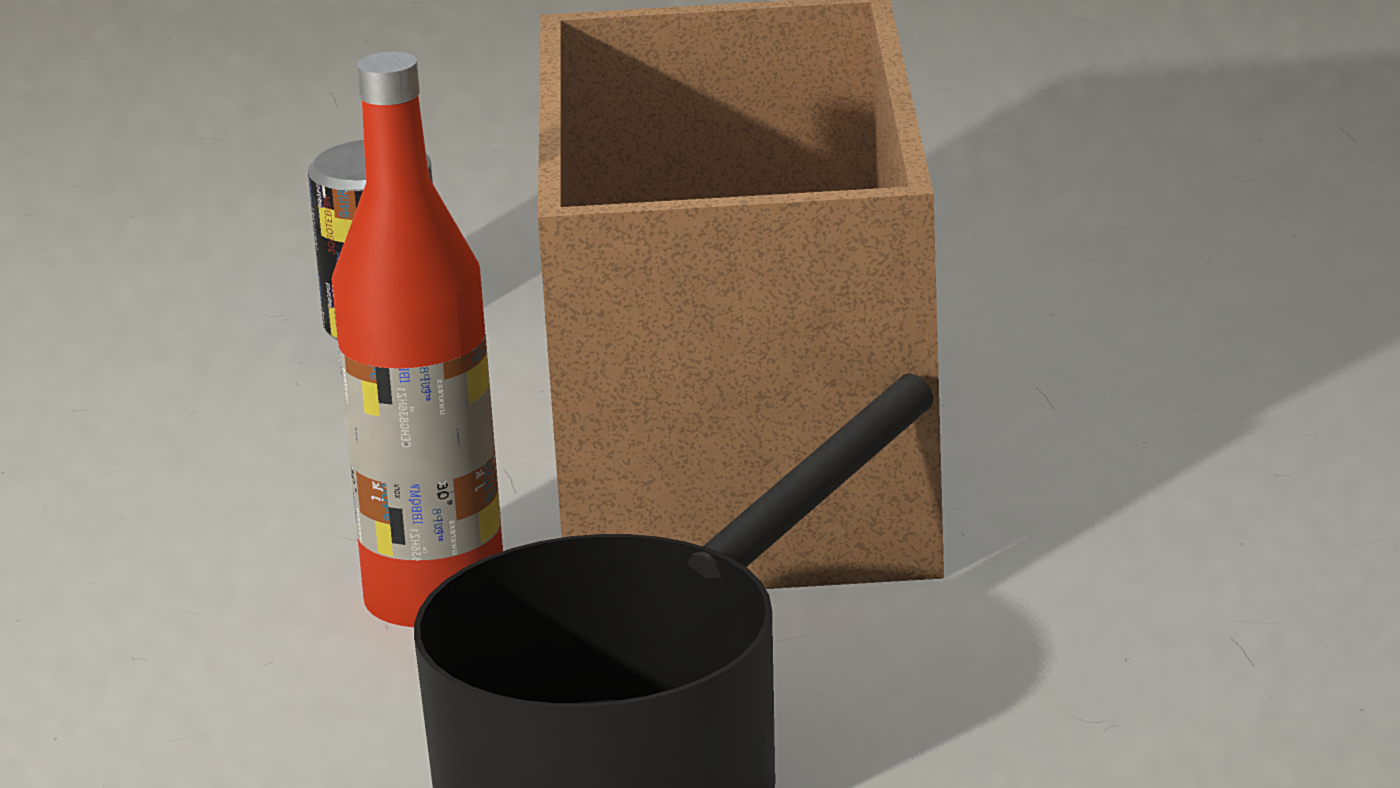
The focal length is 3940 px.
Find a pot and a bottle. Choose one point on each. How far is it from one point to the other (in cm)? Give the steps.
Pot: pixel (626, 644), depth ≈ 196.1 cm
Bottle: pixel (412, 364), depth ≈ 199.6 cm
Gap in the image plane ≈ 17.7 cm
Depth gap = 199.6 − 196.1 = 3.5 cm
Straight-line distance = √(gap in the image plane² + depth gap²) = √(17.7² + 3.5²) = 18.0 cm
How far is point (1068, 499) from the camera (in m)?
2.16
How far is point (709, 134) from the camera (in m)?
2.28
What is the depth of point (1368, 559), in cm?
207.6
